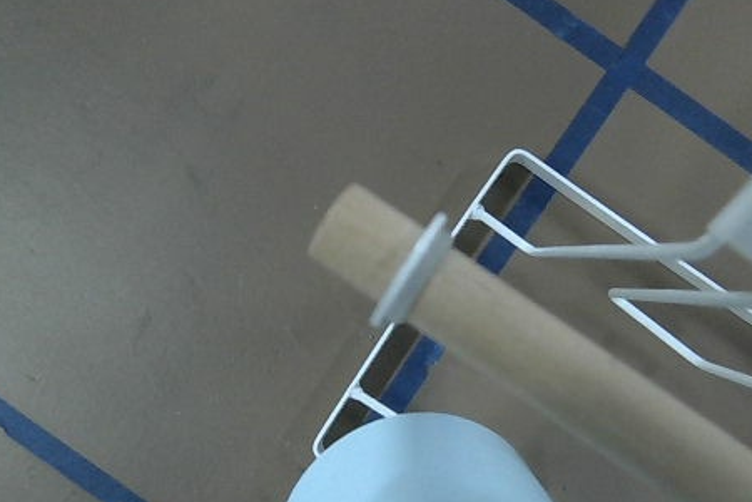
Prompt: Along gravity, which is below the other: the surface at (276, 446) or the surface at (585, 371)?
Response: surface at (276, 446)

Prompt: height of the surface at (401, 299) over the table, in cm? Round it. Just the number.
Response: 18

